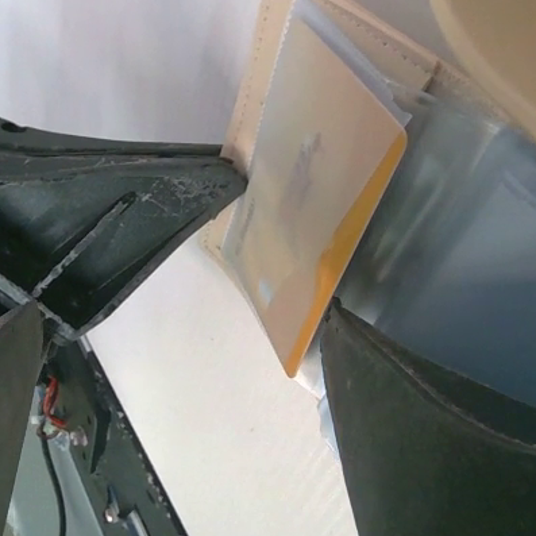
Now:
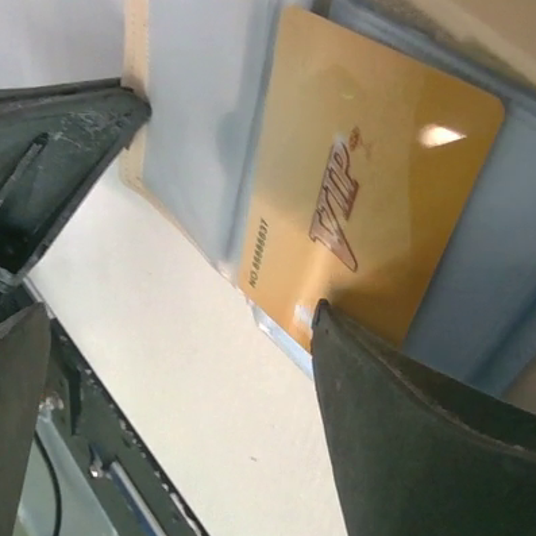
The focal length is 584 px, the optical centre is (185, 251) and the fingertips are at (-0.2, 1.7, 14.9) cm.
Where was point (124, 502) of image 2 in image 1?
out of view
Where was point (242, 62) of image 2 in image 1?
[348, 160]
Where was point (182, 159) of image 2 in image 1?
[266, 237]
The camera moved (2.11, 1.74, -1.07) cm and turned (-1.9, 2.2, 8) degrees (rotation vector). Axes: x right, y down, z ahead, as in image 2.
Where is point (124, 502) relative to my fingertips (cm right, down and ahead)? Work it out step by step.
Match in image 1: out of view, so can't triangulate
Depth ~ 36.6 cm
Right of the camera ~ -3.9 cm
Down from the camera ~ 15.9 cm
From the fingertips = (right, down, depth) - fingertips = (-3.9, 15.9, 36.6) - (-0.2, 1.7, 14.9) = (-3.7, 14.2, 21.7) cm
Would closing now pinch that exact spot? no
